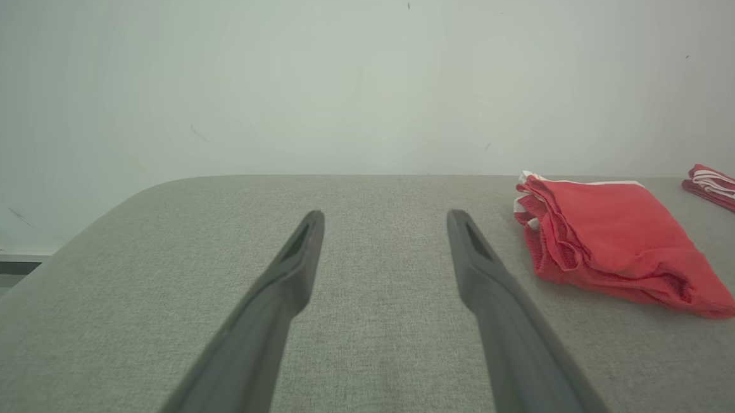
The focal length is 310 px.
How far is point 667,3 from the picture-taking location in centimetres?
51.7

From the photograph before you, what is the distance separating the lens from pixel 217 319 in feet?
0.77

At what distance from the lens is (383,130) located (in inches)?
24.47

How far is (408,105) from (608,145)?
0.46 metres

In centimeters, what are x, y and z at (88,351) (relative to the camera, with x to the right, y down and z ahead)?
(-19.9, 10.4, 21.4)

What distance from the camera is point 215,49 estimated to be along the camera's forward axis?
55.3cm

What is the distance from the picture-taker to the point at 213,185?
0.45m

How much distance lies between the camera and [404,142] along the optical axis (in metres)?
0.63

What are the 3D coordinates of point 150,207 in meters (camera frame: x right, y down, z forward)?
(-0.280, 0.002, 0.400)

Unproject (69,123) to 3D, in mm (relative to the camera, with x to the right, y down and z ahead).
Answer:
(-589, -166, 604)

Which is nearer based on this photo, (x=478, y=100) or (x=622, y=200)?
(x=622, y=200)

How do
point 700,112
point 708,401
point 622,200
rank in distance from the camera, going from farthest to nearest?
point 700,112, point 622,200, point 708,401

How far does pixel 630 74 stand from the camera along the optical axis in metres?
0.57

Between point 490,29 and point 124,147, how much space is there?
752 mm

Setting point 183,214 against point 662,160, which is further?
point 662,160

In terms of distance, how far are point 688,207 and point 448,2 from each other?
1.617ft

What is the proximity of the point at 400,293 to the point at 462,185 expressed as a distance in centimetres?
23.8

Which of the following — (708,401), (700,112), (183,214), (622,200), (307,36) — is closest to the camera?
(708,401)

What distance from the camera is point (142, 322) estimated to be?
0.768ft

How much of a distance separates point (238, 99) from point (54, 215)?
533 millimetres

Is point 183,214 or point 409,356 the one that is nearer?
point 409,356

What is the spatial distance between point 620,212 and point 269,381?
1.089ft

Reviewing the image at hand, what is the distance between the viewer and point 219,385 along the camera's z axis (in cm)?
5.5
